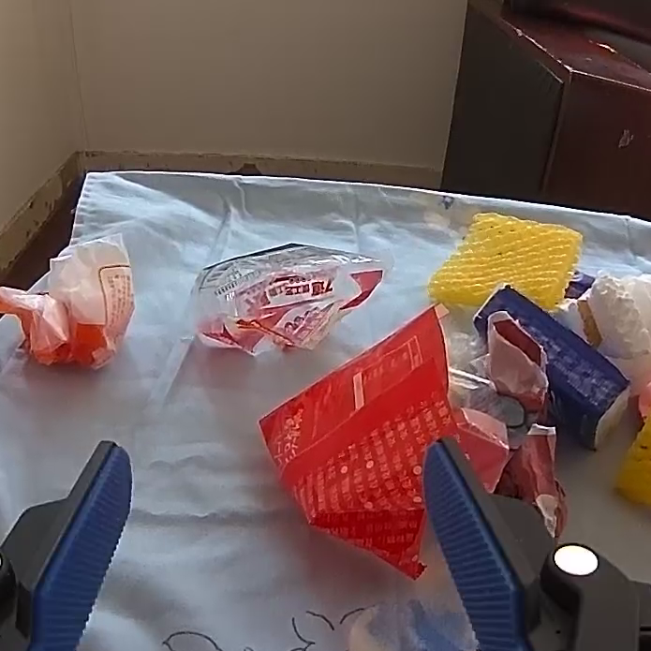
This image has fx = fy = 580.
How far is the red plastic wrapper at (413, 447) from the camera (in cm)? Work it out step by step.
Actual size ≈ 6.1 cm
Edge pixels: (307, 517), (471, 410)
Size in pixels = √((471 − 307)² + (517 − 410)²) = 196 px
Distance from the camera = focal length × actual size ÷ size in pixels = 580 × 6.1 ÷ 196 = 18.1 cm
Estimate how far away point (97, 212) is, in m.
0.345
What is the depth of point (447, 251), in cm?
35.5
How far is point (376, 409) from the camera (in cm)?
18.5
